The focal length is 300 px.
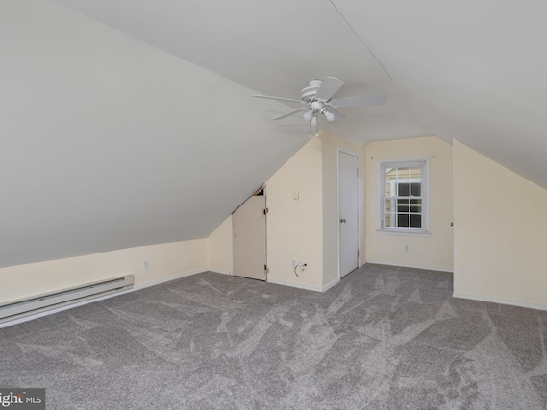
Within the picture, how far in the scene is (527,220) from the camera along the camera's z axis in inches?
134

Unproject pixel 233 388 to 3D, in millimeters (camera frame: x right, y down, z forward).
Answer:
(-278, 1277, 2096)

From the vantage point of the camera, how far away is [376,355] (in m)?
2.45

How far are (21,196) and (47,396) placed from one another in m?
1.52

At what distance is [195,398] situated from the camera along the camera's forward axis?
2.00 meters

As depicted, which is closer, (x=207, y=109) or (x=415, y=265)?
(x=207, y=109)

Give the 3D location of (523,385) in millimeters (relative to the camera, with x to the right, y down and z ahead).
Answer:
(1732, 1252, 1999)

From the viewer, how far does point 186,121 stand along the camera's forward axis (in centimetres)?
275

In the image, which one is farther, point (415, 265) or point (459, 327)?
point (415, 265)

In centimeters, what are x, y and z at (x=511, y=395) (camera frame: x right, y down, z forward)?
(158, 126, 191)

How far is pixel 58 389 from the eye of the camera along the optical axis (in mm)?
2138

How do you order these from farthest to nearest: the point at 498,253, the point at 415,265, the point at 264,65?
1. the point at 415,265
2. the point at 498,253
3. the point at 264,65

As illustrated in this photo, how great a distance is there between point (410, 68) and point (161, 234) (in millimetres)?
3887

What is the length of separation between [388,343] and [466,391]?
29.0 inches

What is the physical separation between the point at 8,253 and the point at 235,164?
2.50 metres

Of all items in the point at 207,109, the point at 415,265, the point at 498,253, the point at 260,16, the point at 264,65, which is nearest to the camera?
the point at 260,16

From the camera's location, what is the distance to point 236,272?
16.7ft

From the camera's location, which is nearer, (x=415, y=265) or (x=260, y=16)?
(x=260, y=16)

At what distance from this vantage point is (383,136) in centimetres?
513

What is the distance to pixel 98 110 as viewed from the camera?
7.24 ft

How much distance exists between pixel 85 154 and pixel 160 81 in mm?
864

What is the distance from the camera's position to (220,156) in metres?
3.51

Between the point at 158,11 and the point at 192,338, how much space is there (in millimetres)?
2617
